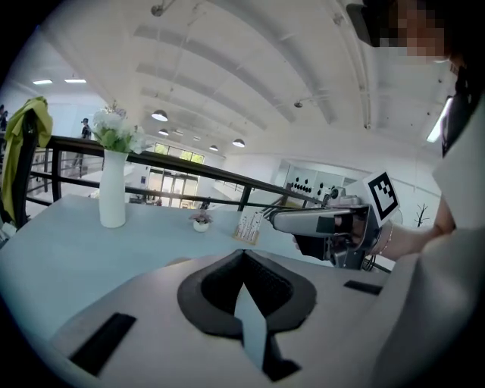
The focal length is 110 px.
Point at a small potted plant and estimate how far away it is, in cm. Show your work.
Location: (202, 220)
Endpoints: (193, 226), (210, 217)
Size in the image = sqrt((210 - 193)**2 + (226 - 217)**2) = 19 px
Actual size ~ 7.3 cm
Depth = focal length * actual size / size in the image = 110 * 7.3 / 19 = 42.3 cm
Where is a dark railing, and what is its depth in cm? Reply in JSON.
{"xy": [179, 164], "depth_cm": 60.1}
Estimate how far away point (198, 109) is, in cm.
393.2
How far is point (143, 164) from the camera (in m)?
0.501
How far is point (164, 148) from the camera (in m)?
5.156
